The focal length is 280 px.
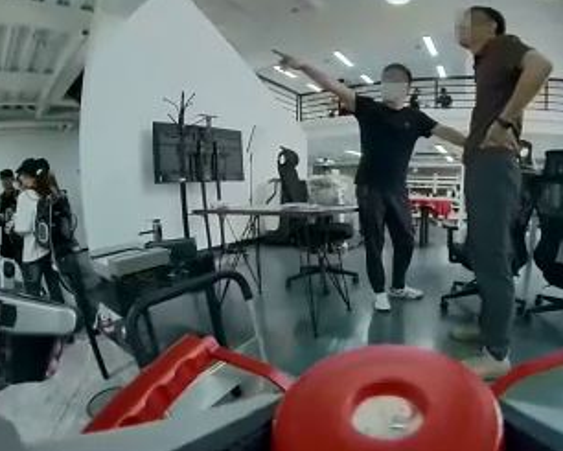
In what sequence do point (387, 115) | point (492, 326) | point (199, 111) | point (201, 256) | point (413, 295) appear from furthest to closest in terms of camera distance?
point (199, 111) → point (413, 295) → point (387, 115) → point (201, 256) → point (492, 326)

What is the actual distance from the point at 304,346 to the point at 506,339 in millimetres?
1064

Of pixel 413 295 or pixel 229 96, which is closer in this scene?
pixel 413 295

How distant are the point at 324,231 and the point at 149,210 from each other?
2144 millimetres

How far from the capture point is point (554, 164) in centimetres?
97.0

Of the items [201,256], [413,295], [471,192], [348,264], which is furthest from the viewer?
[348,264]

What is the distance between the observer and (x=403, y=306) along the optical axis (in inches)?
71.54

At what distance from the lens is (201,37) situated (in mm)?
3593

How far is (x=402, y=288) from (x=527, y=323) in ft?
3.230

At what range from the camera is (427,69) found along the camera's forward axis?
568.5cm

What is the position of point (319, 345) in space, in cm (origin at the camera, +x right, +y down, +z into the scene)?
(18.2, 66.8, 148.3)

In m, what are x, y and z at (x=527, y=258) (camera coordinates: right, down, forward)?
(1.537, 0.175, 1.295)

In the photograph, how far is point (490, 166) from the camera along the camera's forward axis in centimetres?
97.4

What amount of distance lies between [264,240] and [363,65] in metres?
5.116

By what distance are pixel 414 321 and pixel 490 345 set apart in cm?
67.0

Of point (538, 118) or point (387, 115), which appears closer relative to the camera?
point (387, 115)

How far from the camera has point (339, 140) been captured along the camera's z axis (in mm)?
6871

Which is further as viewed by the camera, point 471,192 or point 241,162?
point 241,162

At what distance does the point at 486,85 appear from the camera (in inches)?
37.78

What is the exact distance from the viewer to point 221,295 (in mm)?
2462

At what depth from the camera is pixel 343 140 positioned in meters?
6.827

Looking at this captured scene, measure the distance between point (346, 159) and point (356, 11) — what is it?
355.1 cm

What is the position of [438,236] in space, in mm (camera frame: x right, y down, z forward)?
(2734, 145, 4374)
